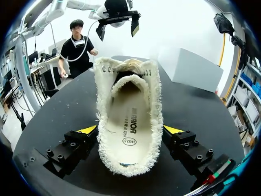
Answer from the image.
Query: Depth of the spot at <113, 46> from the viewer?
Result: 128.5 cm
Query: Does the camera see the printed insole near <128, 127> from a shorter distance than the spot at <71, 68>?
Result: yes
Query: In terms of distance to the camera, which is greater: the spot at <171, 81> or the spot at <145, 34>?
Result: the spot at <145, 34>
